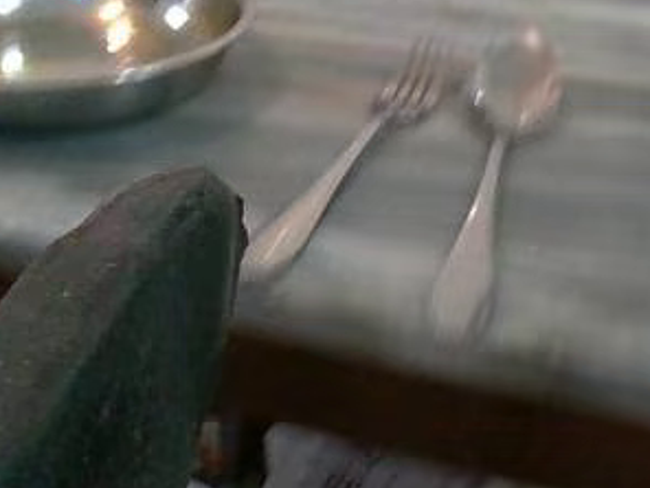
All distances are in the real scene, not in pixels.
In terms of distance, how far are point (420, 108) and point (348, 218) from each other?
87mm

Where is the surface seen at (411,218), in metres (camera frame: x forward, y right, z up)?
(0.305, 0.030, 0.009)

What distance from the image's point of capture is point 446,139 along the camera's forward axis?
13.86 inches

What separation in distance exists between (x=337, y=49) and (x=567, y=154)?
0.130 meters

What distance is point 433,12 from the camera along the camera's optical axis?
0.476 m

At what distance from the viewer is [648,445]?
0.846 feet

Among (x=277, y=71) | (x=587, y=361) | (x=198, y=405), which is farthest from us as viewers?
(x=277, y=71)

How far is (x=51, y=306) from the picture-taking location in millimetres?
74

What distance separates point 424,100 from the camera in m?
0.378

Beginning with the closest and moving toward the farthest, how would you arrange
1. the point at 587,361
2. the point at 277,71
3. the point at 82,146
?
the point at 587,361, the point at 82,146, the point at 277,71

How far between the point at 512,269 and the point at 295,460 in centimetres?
56.9

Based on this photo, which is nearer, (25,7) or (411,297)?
(411,297)

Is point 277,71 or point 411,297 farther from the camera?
point 277,71

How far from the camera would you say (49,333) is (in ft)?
0.232

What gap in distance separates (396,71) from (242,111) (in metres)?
0.082

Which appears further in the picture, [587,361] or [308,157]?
[308,157]

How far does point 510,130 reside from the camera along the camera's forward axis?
35.2cm

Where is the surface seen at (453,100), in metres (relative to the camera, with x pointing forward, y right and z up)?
(0.381, 0.056, 0.063)

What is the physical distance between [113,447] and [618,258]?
0.809ft

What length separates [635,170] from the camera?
1.118 feet

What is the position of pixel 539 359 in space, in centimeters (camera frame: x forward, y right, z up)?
(25.9, 6.2, -3.3)

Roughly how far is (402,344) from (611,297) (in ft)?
0.222

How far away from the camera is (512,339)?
0.855 ft
